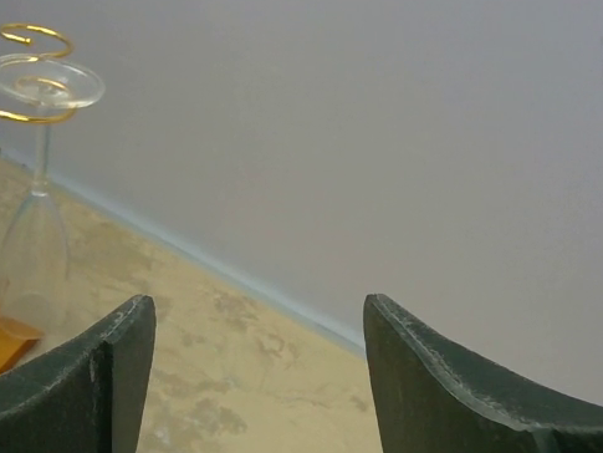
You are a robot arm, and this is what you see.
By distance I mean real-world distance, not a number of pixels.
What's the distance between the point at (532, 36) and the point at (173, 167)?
approx 44.8 centimeters
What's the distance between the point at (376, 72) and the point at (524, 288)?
approx 28.9 centimeters
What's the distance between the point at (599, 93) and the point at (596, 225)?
approx 13.2 centimeters
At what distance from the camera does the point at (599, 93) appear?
About 50.7 centimeters from the camera.
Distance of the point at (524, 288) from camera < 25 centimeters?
No
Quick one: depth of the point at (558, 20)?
The depth is 49.3 centimeters.
